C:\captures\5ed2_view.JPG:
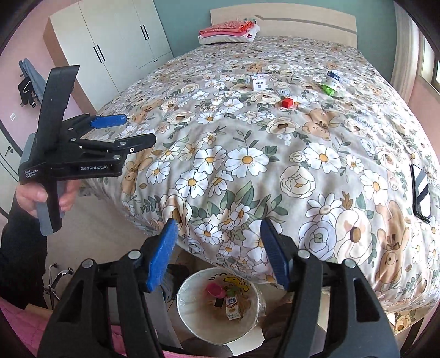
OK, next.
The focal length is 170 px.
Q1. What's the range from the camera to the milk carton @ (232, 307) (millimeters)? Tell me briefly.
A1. 510 mm or so.

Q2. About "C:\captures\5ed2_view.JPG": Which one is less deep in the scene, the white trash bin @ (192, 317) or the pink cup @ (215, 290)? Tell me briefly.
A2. Should be the white trash bin.

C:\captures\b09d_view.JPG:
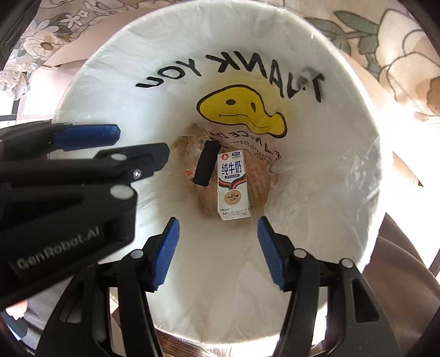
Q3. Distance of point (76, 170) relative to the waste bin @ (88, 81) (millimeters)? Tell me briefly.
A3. Roughly 96 mm.

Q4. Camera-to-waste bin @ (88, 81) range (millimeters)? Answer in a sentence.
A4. I'd say 86 mm.

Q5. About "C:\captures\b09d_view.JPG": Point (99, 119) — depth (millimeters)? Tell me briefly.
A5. 126 mm.

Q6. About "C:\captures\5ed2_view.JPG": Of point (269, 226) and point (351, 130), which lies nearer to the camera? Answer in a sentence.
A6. It's point (269, 226).

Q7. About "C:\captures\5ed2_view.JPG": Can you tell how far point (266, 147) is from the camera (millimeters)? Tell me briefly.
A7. Maybe 333 mm.

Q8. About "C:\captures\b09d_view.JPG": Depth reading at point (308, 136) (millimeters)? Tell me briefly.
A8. About 113 mm.

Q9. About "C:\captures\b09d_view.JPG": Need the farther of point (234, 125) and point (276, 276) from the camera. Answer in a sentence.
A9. Point (234, 125) is the farther one.

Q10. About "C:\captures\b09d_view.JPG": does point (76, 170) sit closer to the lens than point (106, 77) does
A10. yes

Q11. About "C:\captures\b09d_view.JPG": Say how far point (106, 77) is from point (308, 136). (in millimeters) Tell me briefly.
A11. approx 164 mm

